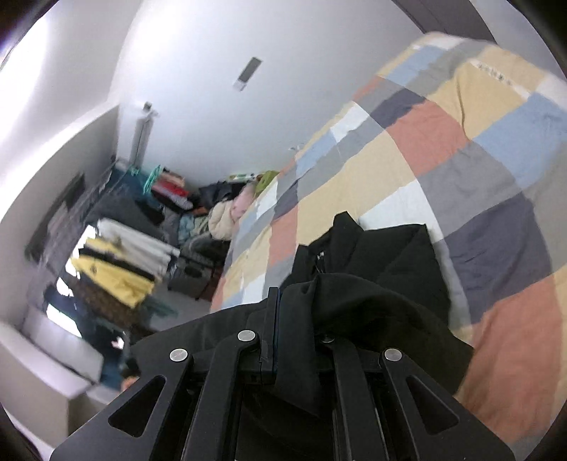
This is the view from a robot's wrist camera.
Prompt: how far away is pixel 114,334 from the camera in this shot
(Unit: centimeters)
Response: 135.7 centimeters

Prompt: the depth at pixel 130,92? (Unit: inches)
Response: 58.3 inches

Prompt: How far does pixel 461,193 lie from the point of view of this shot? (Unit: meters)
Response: 0.287 meters

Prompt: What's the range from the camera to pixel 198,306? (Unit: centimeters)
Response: 244.2 centimeters

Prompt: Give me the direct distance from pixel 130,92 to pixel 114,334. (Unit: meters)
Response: 2.388 meters

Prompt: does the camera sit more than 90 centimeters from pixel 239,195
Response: yes

